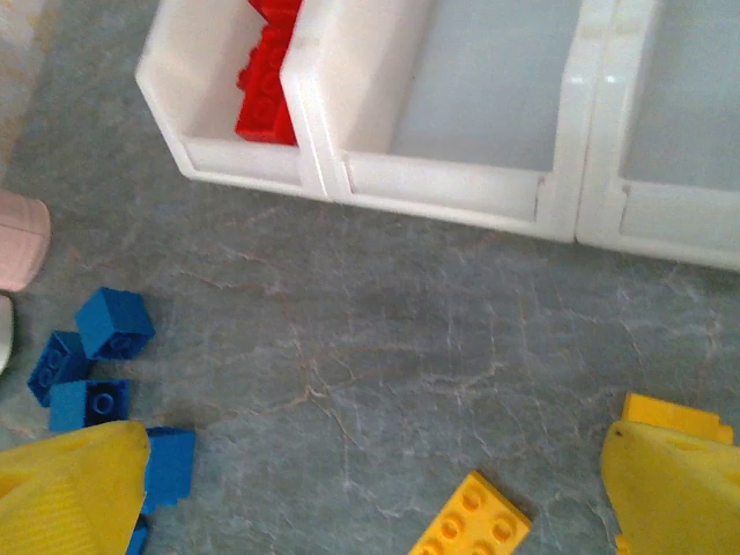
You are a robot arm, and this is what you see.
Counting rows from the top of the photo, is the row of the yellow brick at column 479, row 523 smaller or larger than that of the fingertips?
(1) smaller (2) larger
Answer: 2
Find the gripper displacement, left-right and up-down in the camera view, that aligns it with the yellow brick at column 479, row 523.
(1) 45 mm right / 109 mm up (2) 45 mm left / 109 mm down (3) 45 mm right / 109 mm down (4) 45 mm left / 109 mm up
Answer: 3
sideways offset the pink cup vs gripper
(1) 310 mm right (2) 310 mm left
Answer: 2
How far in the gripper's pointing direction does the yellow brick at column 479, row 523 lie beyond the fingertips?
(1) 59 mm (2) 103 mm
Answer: 1
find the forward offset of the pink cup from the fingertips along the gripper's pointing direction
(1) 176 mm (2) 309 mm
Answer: 2
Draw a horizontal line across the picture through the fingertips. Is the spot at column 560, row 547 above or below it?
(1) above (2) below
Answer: 2
